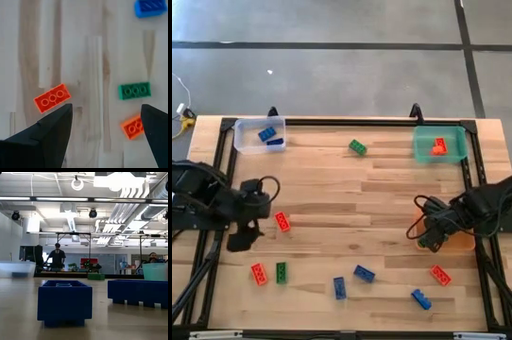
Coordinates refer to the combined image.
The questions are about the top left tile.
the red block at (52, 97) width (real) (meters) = 0.033
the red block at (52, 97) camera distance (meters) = 0.296
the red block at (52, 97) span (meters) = 0.067
